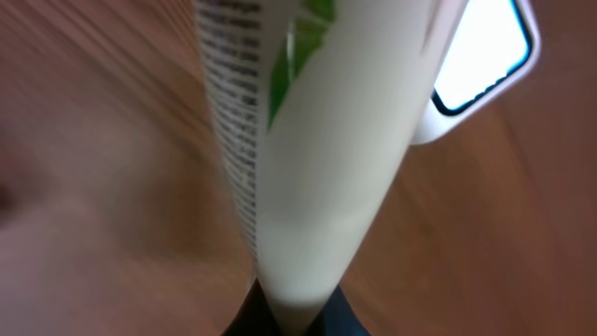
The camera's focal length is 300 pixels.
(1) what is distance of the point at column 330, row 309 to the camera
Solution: 64mm
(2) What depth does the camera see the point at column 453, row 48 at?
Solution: 222mm
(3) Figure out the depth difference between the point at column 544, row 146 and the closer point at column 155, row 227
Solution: 136mm
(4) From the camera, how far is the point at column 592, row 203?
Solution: 396mm
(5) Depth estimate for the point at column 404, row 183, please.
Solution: 304mm
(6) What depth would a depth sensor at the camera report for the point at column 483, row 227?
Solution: 348mm
